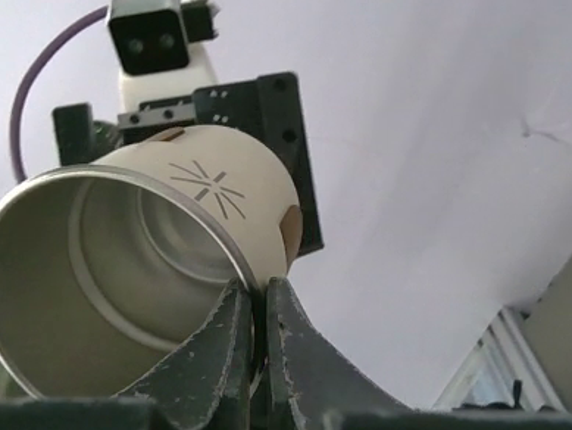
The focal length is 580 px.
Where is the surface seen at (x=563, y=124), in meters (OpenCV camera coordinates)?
(0.382, -0.125, 0.793)

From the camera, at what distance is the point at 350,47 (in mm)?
765

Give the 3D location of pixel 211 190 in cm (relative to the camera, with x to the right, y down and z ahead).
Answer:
(-1.9, -0.6, 14.4)

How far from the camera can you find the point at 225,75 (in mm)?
787

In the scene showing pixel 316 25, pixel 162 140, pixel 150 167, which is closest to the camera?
pixel 150 167

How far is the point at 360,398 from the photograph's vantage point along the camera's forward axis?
75mm

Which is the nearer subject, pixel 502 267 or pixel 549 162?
pixel 549 162

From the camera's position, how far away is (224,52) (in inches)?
30.47

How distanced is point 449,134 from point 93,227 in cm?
70.2

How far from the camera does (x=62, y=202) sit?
0.17 meters

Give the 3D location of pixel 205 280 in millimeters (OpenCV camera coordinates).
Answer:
(-27, 21, 190)

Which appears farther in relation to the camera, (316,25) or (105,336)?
(316,25)

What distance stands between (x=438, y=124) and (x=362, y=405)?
773mm

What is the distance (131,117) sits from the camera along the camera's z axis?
0.33 m

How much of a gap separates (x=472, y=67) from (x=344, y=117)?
182 mm

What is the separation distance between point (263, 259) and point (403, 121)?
69.5 cm

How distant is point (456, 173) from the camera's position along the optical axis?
0.83m

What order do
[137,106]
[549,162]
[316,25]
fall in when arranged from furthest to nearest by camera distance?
[549,162], [316,25], [137,106]

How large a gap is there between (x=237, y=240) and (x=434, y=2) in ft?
2.27

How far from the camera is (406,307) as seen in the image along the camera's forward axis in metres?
0.93

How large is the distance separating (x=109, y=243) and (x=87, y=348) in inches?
1.29

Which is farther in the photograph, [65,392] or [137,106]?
[137,106]

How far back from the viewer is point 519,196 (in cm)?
84.0
